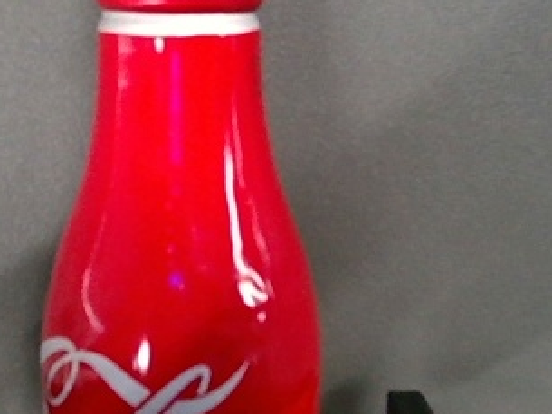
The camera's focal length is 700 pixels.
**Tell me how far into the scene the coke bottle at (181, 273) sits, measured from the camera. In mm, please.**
106 millimeters

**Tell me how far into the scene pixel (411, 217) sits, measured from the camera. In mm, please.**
159 millimeters

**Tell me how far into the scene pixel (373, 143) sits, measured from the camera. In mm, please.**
152 millimeters

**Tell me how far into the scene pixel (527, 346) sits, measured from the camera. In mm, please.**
173 millimeters

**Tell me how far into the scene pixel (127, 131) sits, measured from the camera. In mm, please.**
108 millimeters

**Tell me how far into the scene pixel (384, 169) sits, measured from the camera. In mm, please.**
154 millimeters

